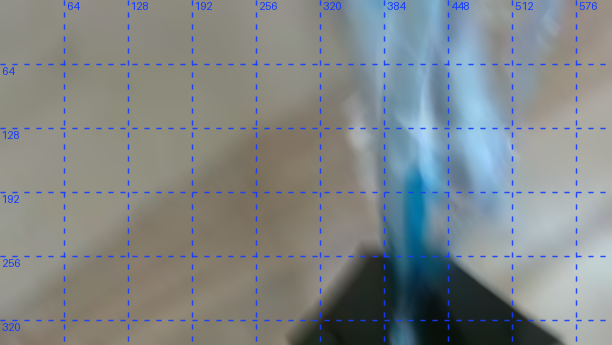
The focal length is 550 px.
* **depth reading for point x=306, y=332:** 7.1 cm
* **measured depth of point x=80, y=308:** 13.9 cm
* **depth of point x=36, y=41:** 11.4 cm
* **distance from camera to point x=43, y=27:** 11.4 cm
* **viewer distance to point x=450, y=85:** 14.2 cm
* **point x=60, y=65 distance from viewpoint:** 11.7 cm
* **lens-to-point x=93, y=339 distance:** 14.3 cm
